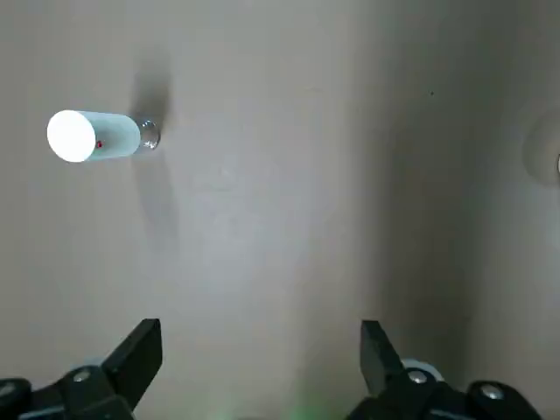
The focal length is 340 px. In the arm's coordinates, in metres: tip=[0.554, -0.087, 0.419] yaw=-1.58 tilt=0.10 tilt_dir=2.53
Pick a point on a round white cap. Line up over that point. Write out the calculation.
Round white cap: pixel (71, 133)
Going straight down, the gripper lands at: (294, 193)
Offset right in the picture: about -0.249 m
Offset up in the picture: about 0.097 m
Picture right, in the arm's axes = (cos(yaw), sin(yaw)) = (cos(-1.58), sin(-1.58)) = (-0.009, -1.000)
Picture up, in the arm's axes = (-sin(yaw), cos(yaw)) = (1.000, -0.009)
Move = offset right * picture right + offset up * picture up = -0.249 * (-0.009, -1.000) + 0.097 * (1.000, -0.009) = (0.099, 0.248) m
Goal = tip + move = (0.554, -0.087) + (0.099, 0.248) = (0.653, 0.161) m
Length of the move = sqrt(0.099^2 + 0.248^2) = 0.267 m
Lined up already (within 0.02 m)? 0.267 >= 0.02, so no
